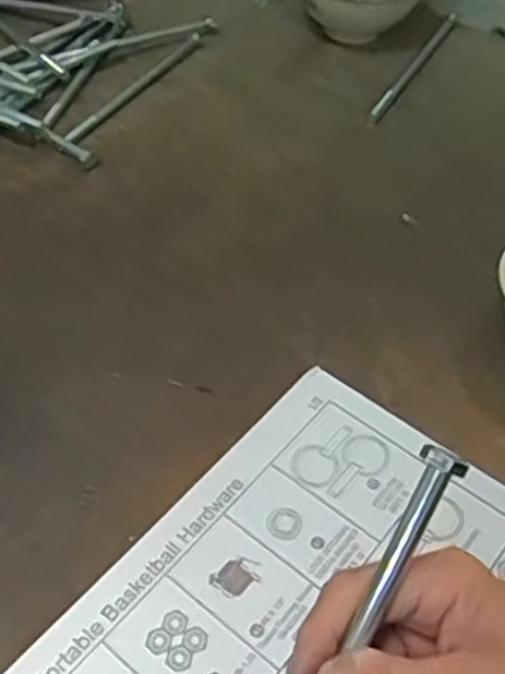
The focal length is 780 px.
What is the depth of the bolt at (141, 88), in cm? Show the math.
Edges: (67, 142), (202, 37)
Actual span ≈ 16.0 cm
Span in the image = sqrt((202 - 67)^2 + (142 - 37)^2) = 171 px
Distance = focal length * actual span / span in the image = 780 * 16.0 / 171 = 73.0 cm
